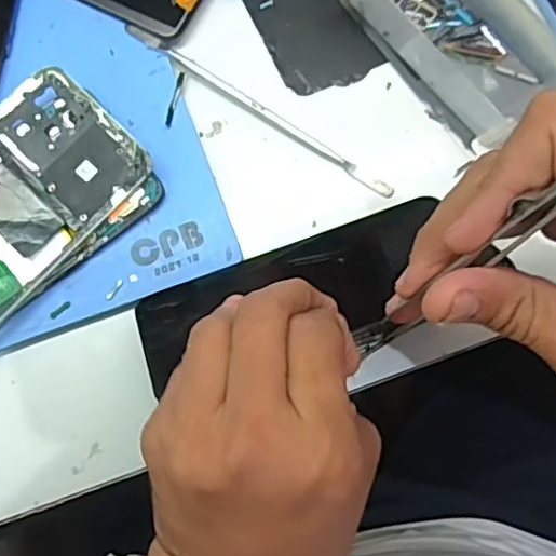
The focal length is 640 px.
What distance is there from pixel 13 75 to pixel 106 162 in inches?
3.14

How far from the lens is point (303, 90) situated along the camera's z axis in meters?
0.350

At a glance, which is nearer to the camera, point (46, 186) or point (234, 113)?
point (46, 186)

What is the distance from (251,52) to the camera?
1.151 ft

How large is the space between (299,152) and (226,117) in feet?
0.147

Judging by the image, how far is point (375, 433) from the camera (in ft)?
0.882

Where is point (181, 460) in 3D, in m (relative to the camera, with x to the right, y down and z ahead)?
(-0.031, 0.059, 0.208)

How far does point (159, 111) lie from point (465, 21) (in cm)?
17.7

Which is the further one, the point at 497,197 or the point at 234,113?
the point at 234,113

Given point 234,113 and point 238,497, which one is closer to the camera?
point 238,497

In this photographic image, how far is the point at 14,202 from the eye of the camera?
29.7 centimetres

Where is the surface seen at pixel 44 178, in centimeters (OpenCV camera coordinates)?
(-11.4, -4.8, 30.2)

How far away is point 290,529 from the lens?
0.216 meters

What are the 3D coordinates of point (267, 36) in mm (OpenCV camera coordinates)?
(-6, -136, 354)

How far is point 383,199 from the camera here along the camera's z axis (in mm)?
340

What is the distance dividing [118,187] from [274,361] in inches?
5.33

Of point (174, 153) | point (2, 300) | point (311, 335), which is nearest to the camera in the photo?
point (311, 335)

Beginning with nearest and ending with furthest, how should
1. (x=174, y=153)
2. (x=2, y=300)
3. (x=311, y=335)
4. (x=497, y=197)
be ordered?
1. (x=497, y=197)
2. (x=311, y=335)
3. (x=2, y=300)
4. (x=174, y=153)

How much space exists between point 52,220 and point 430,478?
437mm

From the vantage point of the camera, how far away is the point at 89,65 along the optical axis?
33.6 centimetres

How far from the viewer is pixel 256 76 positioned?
0.349m

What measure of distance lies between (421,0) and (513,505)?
13.44 inches

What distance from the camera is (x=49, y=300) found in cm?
30.8
